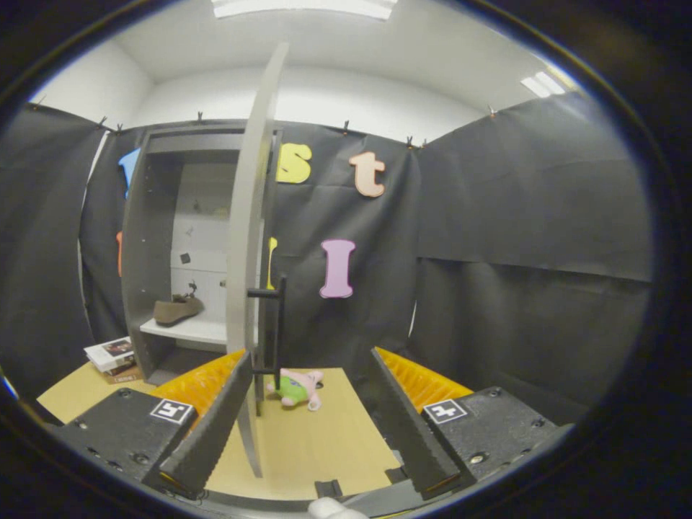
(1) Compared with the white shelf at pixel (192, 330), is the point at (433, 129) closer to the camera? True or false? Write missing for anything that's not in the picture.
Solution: false
